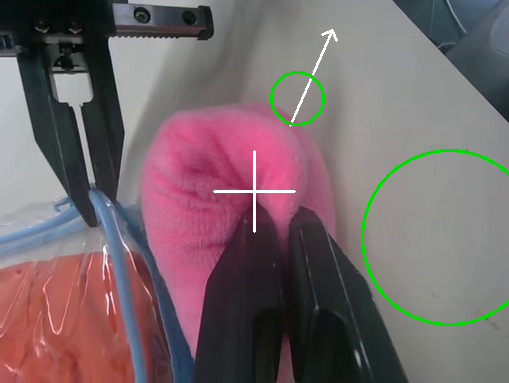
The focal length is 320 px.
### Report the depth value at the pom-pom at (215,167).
9.1 cm

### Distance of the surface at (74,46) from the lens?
12.6 cm

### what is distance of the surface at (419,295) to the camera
12.3 cm

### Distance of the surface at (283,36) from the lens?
20.7 cm

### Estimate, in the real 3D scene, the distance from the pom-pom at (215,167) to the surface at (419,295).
9.6 cm

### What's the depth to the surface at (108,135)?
13.5 cm

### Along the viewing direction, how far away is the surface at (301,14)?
20.9 cm

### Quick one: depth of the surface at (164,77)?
23.5 cm

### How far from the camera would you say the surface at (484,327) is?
11.2 cm

